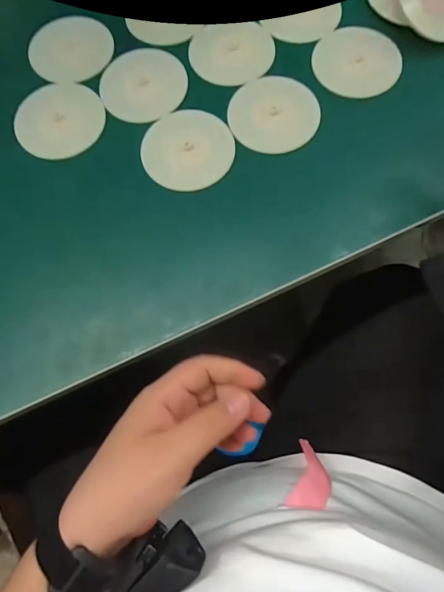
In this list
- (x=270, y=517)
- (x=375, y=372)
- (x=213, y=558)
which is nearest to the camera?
(x=213, y=558)

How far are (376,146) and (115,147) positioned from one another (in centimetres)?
24.5

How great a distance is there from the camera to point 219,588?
0.239 meters

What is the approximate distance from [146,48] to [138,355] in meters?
0.310

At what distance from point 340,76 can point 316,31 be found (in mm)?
61

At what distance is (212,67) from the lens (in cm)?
36.4

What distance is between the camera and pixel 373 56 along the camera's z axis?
0.362 meters

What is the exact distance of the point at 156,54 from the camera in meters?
0.368

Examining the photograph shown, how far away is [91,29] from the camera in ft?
1.243

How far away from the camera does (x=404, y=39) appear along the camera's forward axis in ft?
1.204

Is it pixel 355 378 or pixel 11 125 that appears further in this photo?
pixel 355 378

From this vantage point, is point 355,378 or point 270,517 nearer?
point 270,517

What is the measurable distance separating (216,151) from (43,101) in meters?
0.177

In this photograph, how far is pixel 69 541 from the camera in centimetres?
21.1

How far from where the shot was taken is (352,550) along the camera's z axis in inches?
9.27

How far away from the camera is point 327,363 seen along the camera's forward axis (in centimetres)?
53.2

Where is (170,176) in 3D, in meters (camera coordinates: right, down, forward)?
(-0.047, -0.109, 0.334)

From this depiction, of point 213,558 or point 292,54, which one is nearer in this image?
point 213,558

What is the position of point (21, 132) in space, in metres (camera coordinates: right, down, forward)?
(-0.191, -0.155, 0.346)

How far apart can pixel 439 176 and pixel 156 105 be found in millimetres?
271

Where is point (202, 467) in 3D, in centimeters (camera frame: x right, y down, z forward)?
(-2.4, 21.5, 45.7)

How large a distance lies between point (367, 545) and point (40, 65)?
504 millimetres

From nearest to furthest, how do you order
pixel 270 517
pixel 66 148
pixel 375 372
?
pixel 270 517, pixel 66 148, pixel 375 372
